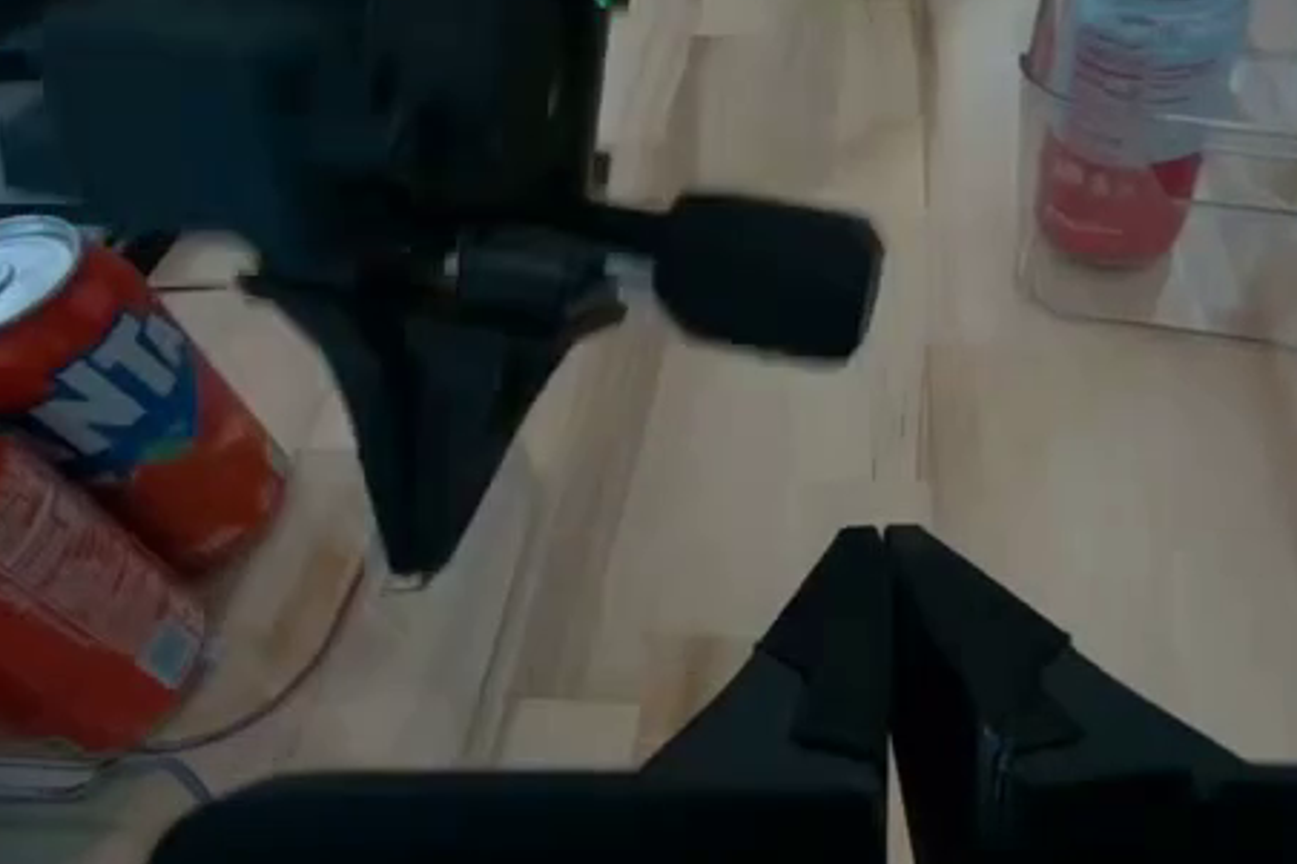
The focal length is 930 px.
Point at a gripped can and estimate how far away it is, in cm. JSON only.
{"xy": [1152, 44], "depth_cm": 32.4}
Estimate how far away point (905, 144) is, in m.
0.48
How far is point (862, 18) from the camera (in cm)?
56.7
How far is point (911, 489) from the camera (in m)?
0.35
